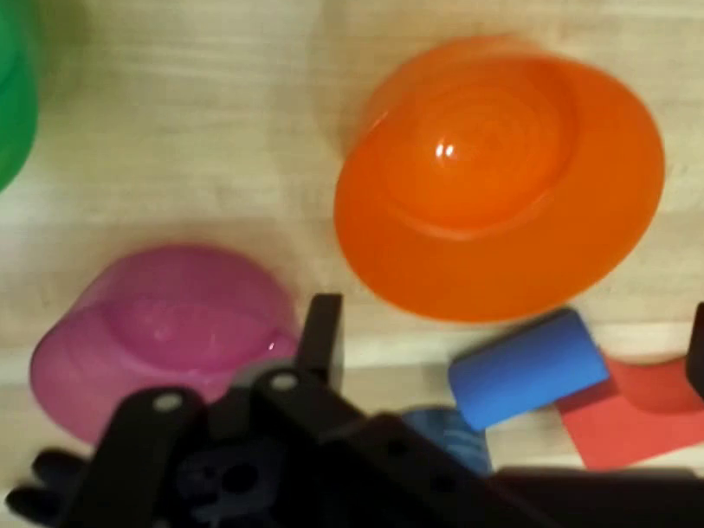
(1) Tell me if point (389,372) is beyond 80 cm from the camera. Yes or no?
Solution: No
(2) What's the distance from my viewpoint to point (274,56)? Reply in plain English.
Solution: Close to 23.2 cm.
(3) Now determine: point (317,235) or point (209,61), which is farther from the camera? Reply in plain English.
Solution: The farther one is point (317,235).
(4) Estimate the real-world distance between point (317,235) and point (242,221). Reply in plain English.
Solution: Estimated: 3.3 cm.
